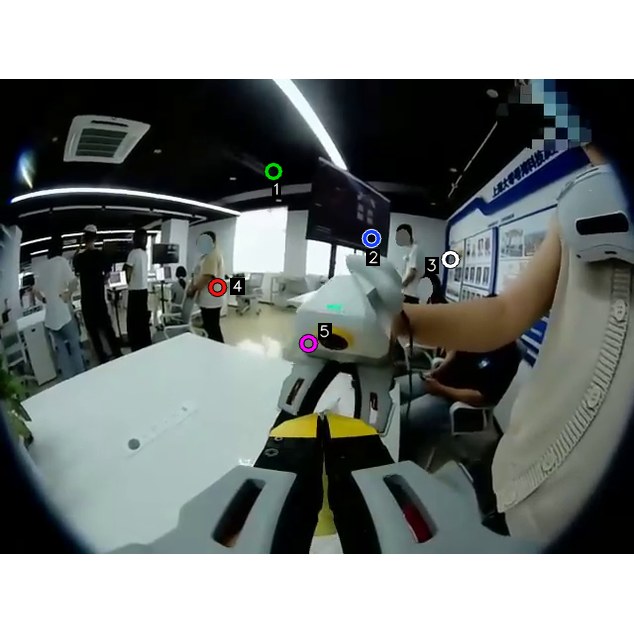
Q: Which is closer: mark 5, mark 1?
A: Mark 5.
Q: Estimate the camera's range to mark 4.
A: Approximately 2.15 m.
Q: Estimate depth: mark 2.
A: Approximately 1.01 m.
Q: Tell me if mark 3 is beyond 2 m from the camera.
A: Yes.
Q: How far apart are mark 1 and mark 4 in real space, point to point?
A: Approximately 2.54 m.
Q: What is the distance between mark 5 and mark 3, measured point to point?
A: Approximately 4.54 m.
